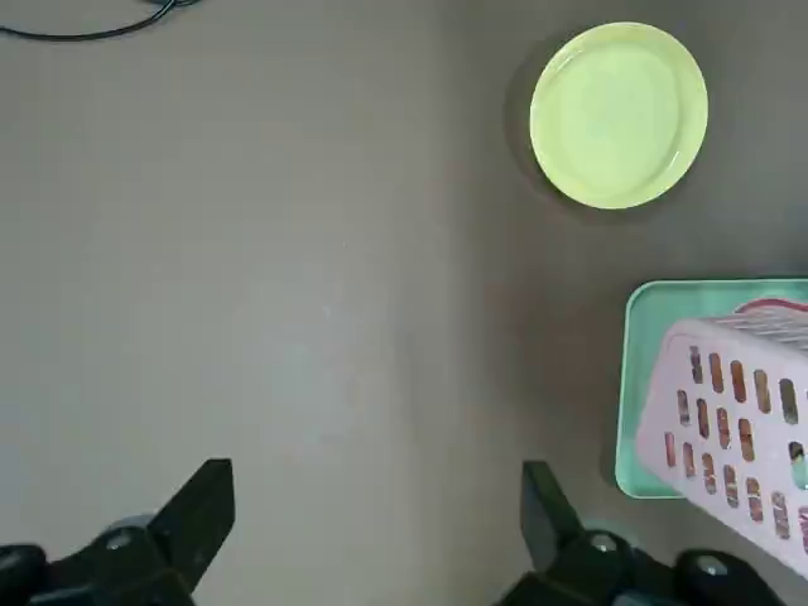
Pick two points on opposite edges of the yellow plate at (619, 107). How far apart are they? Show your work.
True span ≈ 18.6 cm
Edge pixels: (530, 116), (707, 116)
Span in pixels = 707 − 530 = 177 px
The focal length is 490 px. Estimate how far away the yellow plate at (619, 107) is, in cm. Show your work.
Depth = focal length × true span / span in pixels = 490 × 18.6 / 177 = 51.5 cm
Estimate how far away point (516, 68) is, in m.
0.516
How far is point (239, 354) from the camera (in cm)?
57.5
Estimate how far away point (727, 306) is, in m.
0.557
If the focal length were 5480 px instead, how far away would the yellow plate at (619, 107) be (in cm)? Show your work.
Depth = focal length × true span / span in pixels = 5480 × 18.6 / 177 = 575.9 cm
